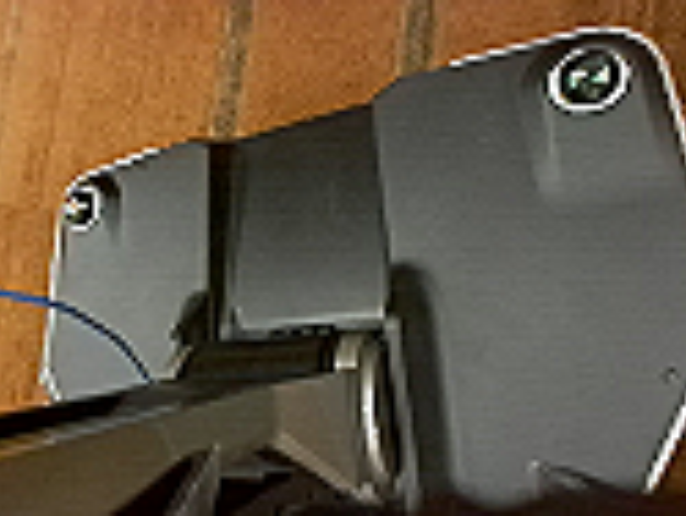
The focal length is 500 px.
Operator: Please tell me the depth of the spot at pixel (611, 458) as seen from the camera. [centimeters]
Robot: about 35.1 cm
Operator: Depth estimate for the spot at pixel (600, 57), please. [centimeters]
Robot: about 39.6 cm
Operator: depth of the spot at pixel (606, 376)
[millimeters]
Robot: about 363 mm
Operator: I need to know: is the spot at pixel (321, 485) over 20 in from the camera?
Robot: no
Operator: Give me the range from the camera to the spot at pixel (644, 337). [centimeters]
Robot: about 36.2 cm
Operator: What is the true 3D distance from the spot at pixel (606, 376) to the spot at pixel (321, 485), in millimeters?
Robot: about 215 mm
